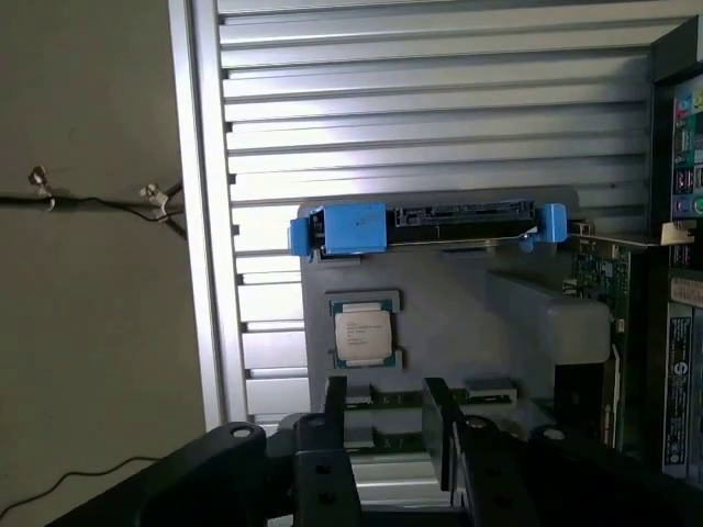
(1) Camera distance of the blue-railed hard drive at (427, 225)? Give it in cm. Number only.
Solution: 18.3
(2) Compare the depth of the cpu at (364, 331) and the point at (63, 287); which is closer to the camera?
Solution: cpu at (364, 331)
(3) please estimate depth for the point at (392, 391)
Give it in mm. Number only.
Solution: 343
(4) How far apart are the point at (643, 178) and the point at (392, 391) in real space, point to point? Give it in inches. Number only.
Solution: 10.0
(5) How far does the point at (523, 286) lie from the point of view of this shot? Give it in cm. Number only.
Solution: 25.6
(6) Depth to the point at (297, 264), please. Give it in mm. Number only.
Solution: 339
